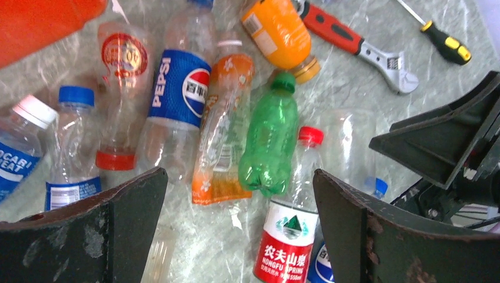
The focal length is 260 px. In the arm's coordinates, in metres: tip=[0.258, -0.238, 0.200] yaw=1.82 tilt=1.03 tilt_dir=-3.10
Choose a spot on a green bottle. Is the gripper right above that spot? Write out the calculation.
Green bottle: at (265, 167)
Going straight down, the gripper lands at: (206, 171)
Offset right in the image ≈ 0.057 m
Offset up in the image ≈ 0.004 m
Image right, in the arm's axes = (cos(yaw), sin(yaw)) = (cos(1.82), sin(1.82)) = (-0.247, 0.969)
Image up, in the arm's axes = (-sin(yaw), cos(yaw)) = (-0.969, -0.247)
Move = offset right × image right + offset up × image up = 0.057 × (-0.247, 0.969) + 0.004 × (-0.969, -0.247) = (-0.018, 0.054) m
Goal = tip + move = (0.258, -0.238) + (-0.018, 0.054) = (0.240, -0.184) m
Distance to move = √((-0.018)² + 0.054²) = 0.057 m
Lined up (within 0.02 m)? 0.057 ≥ 0.02, so no
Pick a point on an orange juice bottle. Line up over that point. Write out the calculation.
Orange juice bottle: at (271, 20)
Going straight down, the gripper lands at: (206, 171)
Offset right in the image ≈ 0.068 m
Offset up in the image ≈ 0.175 m
Image right, in the arm's axes = (cos(yaw), sin(yaw)) = (cos(1.82), sin(1.82)) = (-0.247, 0.969)
Image up, in the arm's axes = (-sin(yaw), cos(yaw)) = (-0.969, -0.247)
Move = offset right × image right + offset up × image up = 0.068 × (-0.247, 0.969) + 0.175 × (-0.969, -0.247) = (-0.186, 0.023) m
Goal = tip + move = (0.258, -0.238) + (-0.186, 0.023) = (0.072, -0.215) m
Distance to move = √((-0.186)² + 0.023²) = 0.187 m
Already lined up (within 0.02 m)? 0.187 ≥ 0.02, so no
